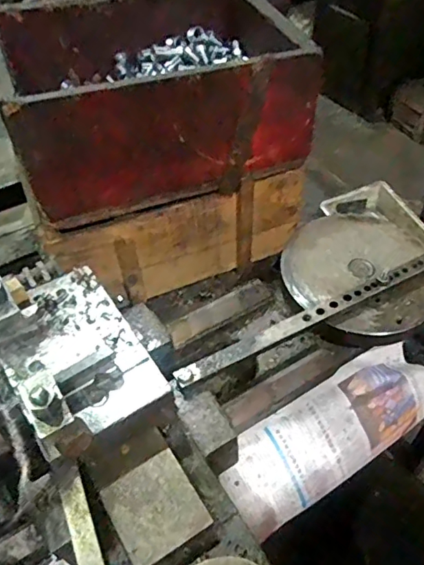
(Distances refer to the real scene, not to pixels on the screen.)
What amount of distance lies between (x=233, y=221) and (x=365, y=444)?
0.34 metres

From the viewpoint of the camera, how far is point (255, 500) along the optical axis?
1.781ft

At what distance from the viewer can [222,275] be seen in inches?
31.23

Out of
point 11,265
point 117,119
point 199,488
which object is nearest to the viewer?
point 199,488

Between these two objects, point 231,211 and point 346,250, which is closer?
point 346,250

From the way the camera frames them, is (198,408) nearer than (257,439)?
Yes

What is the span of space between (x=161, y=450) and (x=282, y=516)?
0.657ft

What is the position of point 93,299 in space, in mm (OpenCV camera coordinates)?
(-116, 18, 506)

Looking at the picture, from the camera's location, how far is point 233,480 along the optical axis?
1.788 feet

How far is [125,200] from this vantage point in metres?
0.62

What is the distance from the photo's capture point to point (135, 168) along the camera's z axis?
1.930 feet

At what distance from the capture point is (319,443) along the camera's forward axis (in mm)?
574

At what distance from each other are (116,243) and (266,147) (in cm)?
22.6

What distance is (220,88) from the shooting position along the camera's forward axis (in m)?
0.56

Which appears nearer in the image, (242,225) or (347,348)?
(347,348)

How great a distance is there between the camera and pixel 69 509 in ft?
1.29

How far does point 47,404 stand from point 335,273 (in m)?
0.35

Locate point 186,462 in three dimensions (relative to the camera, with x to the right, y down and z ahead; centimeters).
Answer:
(-2.2, 16.1, 44.4)

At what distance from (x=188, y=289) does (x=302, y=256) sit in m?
0.24

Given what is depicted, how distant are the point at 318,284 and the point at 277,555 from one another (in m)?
0.33

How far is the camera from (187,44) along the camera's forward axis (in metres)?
0.73

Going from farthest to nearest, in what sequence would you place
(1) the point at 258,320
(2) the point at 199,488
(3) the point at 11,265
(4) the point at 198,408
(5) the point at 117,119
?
(3) the point at 11,265
(1) the point at 258,320
(5) the point at 117,119
(4) the point at 198,408
(2) the point at 199,488

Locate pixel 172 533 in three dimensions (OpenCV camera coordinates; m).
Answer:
(-0.031, 0.199, 0.391)
